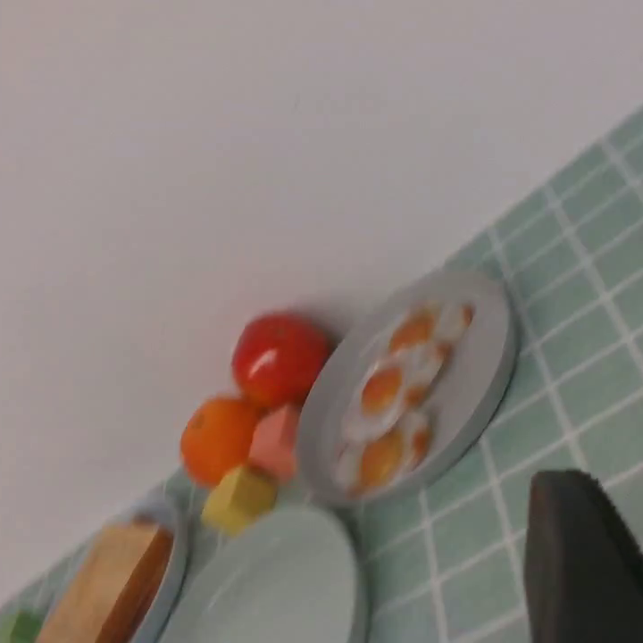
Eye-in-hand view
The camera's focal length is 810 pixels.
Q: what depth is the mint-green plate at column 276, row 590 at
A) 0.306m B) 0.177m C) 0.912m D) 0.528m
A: D
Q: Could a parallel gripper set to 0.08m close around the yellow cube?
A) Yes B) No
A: A
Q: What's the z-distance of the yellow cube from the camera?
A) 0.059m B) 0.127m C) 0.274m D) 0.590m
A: D
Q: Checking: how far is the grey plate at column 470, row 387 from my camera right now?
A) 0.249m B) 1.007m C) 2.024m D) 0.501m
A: D
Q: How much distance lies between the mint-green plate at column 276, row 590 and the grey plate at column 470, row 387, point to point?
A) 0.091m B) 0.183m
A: B
